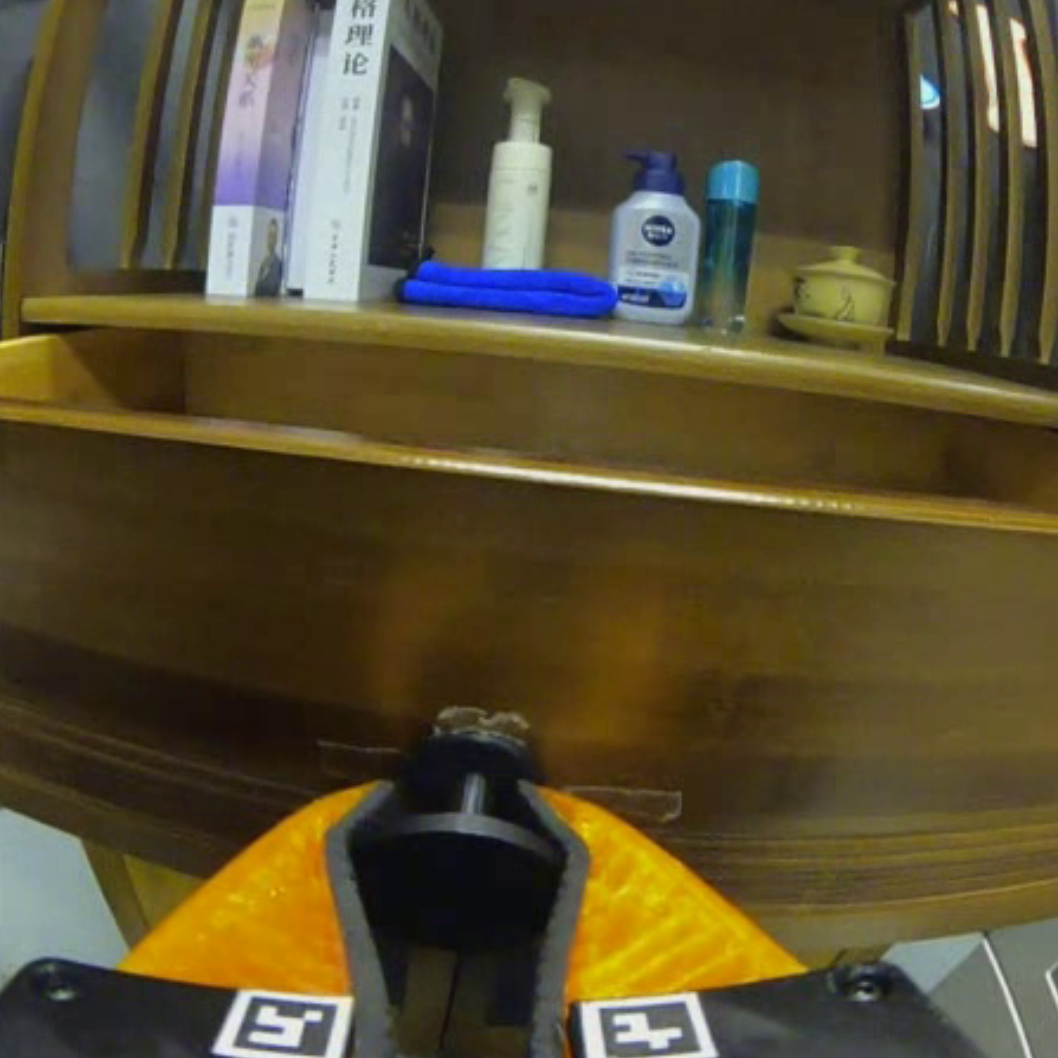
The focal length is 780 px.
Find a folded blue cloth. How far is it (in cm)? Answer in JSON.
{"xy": [505, 292], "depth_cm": 46.6}
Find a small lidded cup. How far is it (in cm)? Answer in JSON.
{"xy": [846, 301], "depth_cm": 49.0}
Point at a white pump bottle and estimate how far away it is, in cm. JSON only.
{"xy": [521, 178], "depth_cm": 50.4}
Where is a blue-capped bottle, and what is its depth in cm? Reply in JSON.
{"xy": [656, 240], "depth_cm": 49.3}
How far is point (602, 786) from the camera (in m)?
0.15
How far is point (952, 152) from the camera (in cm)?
43.9
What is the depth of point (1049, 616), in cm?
13.1
